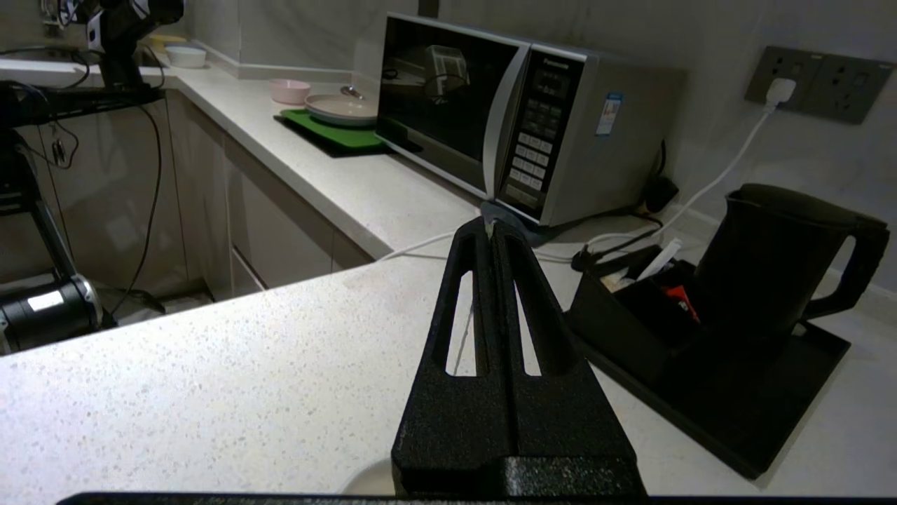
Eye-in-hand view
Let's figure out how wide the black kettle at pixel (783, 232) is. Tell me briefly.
Close to 18.3 cm.
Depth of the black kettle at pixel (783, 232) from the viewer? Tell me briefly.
Roughly 50.3 cm from the viewpoint.
